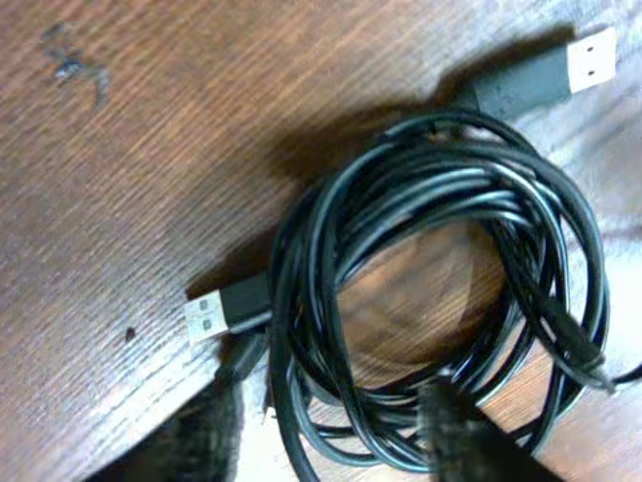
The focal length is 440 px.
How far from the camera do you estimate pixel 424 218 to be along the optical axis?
108 millimetres

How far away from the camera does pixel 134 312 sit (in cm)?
12.7

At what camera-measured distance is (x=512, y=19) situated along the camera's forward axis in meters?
0.106

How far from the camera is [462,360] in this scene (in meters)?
0.153

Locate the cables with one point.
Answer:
(309,280)

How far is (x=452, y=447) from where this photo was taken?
79 mm

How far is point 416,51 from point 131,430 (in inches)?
5.76

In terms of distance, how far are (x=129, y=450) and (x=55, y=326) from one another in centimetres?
5.6

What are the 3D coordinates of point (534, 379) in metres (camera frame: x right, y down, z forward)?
(0.089, 0.057, 0.175)

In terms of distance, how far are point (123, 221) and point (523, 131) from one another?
112mm

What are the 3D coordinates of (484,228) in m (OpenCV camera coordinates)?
(0.050, -0.004, 0.131)

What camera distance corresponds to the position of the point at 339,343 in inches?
4.17

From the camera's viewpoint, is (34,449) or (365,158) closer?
(365,158)

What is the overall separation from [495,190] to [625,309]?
104 millimetres

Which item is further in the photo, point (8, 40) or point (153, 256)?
point (153, 256)

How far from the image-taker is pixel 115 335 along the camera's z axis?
0.424ft

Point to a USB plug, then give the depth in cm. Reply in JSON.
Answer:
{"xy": [589, 60], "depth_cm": 11.1}

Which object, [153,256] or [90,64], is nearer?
[90,64]

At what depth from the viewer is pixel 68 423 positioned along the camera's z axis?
0.142 meters
